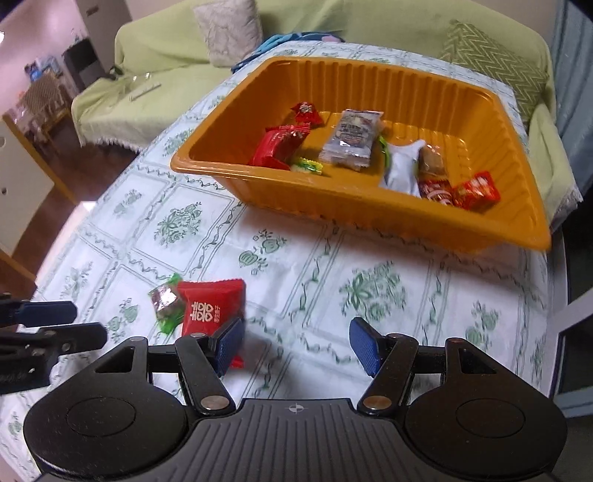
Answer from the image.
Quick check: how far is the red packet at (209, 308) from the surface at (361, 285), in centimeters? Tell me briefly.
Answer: Roughly 10 centimetres.
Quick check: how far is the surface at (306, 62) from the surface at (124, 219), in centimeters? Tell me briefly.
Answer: Roughly 27 centimetres.
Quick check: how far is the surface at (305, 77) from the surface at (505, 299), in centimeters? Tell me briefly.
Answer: Roughly 30 centimetres.
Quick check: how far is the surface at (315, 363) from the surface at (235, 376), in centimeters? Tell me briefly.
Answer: Roughly 5 centimetres.
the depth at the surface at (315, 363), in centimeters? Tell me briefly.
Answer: I'd say 17 centimetres.
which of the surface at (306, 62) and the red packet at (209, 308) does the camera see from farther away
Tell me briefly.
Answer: The farther one is the surface at (306, 62).
